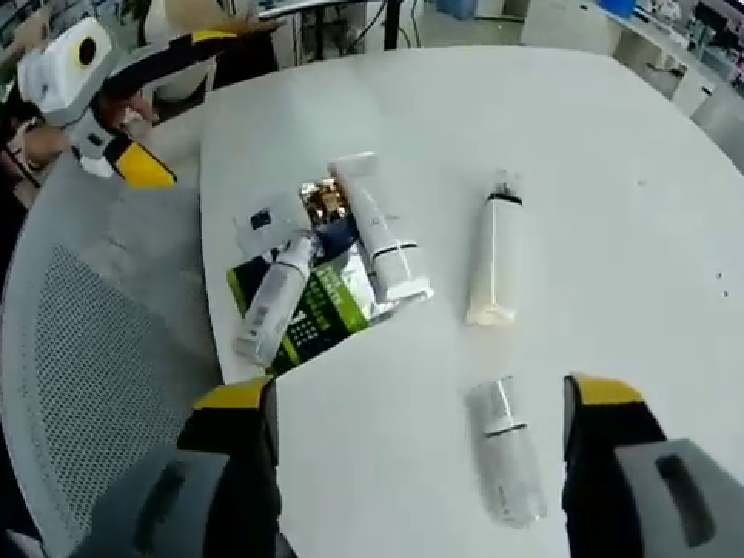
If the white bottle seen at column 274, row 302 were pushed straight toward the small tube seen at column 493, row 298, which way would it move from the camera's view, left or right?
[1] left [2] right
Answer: 2
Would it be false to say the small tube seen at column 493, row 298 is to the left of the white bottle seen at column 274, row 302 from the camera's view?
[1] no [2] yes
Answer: 2
